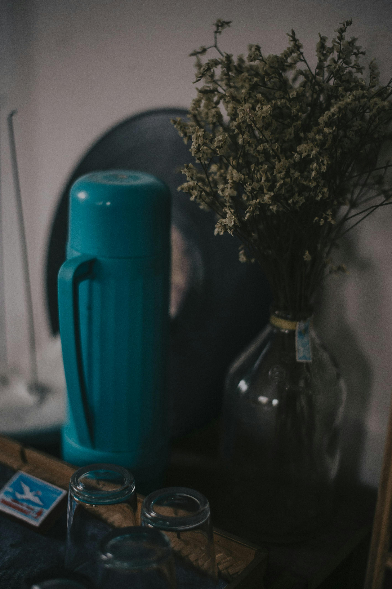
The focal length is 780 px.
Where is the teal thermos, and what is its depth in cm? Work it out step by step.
Position in the image: (117, 321)
Opposite edges: (115, 462), (117, 170)
Span in the image = √((117 - 115)² + (462 - 170)²) = 292 px
True span ≈ 25.5 cm
Distance = focal length · true span / span in the image = 780 · 25.5 / 292 = 68.1 cm
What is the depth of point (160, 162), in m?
0.821
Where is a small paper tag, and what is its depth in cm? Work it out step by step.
Position in the image: (303, 341)
Opposite edges: (302, 321), (303, 361)
Span in the image = √((303 - 302)² + (361 - 321)²) = 40 px
True span ≈ 3.5 cm
Distance = focal length · true span / span in the image = 780 · 3.5 / 40 = 68.2 cm
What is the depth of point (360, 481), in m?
0.788
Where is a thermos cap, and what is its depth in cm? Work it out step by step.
Position in the image: (120, 214)
Opposite edges: (69, 212), (170, 218)
Span in the image = √((170 - 69)² + (218 - 212)²) = 101 px
True span ≈ 8.5 cm
Distance = focal length · true span / span in the image = 780 · 8.5 / 101 = 65.6 cm
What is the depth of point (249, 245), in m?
0.673
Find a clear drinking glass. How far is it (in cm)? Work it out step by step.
Position in the image: (97, 511)
Opposite edges: (72, 570), (115, 465)
Span in the image = √((115 - 72)² + (570 - 465)²) = 113 px
True span ≈ 8.7 cm
Distance = focal length · true span / span in the image = 780 · 8.7 / 113 = 60.1 cm
